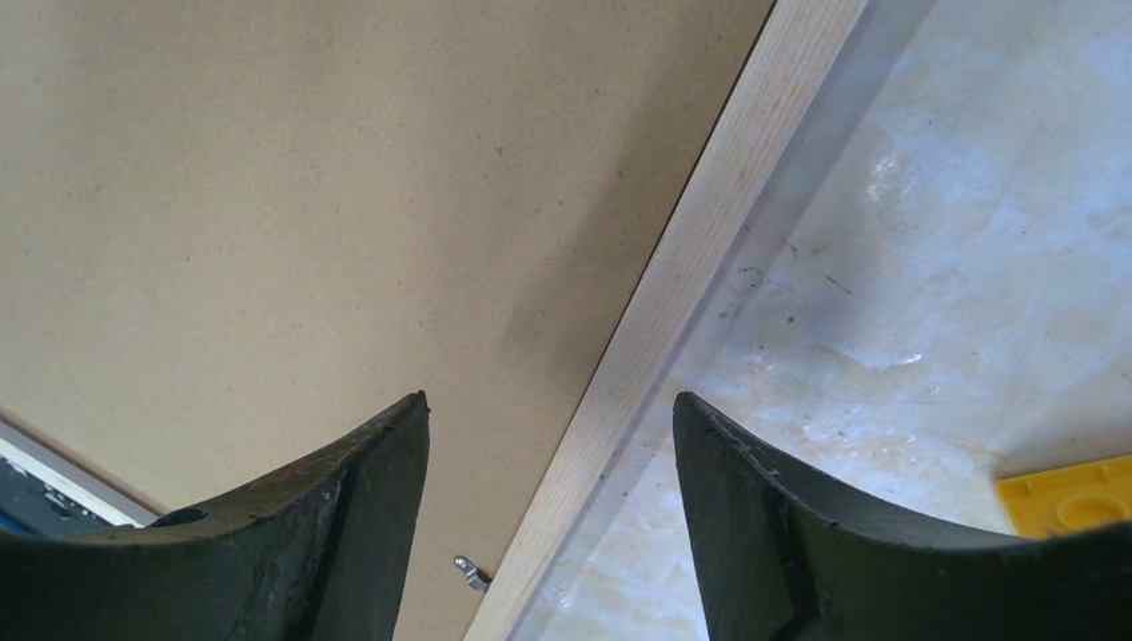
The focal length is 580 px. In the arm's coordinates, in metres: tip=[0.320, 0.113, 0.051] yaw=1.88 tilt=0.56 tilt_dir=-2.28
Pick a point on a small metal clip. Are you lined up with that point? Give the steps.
Small metal clip: pixel (477, 580)
Going straight down, the gripper lands at: (585, 352)
Offset right in the picture ≈ -0.044 m
Offset up in the picture ≈ -0.113 m
Picture right, in the arm's axes = (cos(yaw), sin(yaw)) = (cos(1.88), sin(1.88)) = (-0.304, 0.953)
Picture up, in the arm's axes = (-sin(yaw), cos(yaw)) = (-0.953, -0.304)
Move = offset right × picture right + offset up × picture up = -0.044 × (-0.304, 0.953) + (-0.113) × (-0.953, -0.304) = (0.121, -0.008) m
Goal = tip + move = (0.320, 0.113) + (0.121, -0.008) = (0.441, 0.105) m
Length of the move = √(0.121² + (-0.008)²) = 0.121 m
Lined up (within 0.02 m)? 0.121 ≥ 0.02, so no
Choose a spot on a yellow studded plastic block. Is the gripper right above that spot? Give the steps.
Yellow studded plastic block: pixel (1067, 500)
Going straight down, the gripper lands at: (585, 352)
Offset right in the picture ≈ 0.128 m
Offset up in the picture ≈ -0.018 m
Picture right, in the arm's axes = (cos(yaw), sin(yaw)) = (cos(1.88), sin(1.88)) = (-0.304, 0.953)
Picture up, in the arm's axes = (-sin(yaw), cos(yaw)) = (-0.953, -0.304)
Move = offset right × picture right + offset up × picture up = 0.128 × (-0.304, 0.953) + (-0.018) × (-0.953, -0.304) = (-0.022, 0.127) m
Goal = tip + move = (0.320, 0.113) + (-0.022, 0.127) = (0.298, 0.240) m
Length of the move = √((-0.022)² + 0.127²) = 0.129 m
Lined up (within 0.02 m)? 0.129 ≥ 0.02, so no
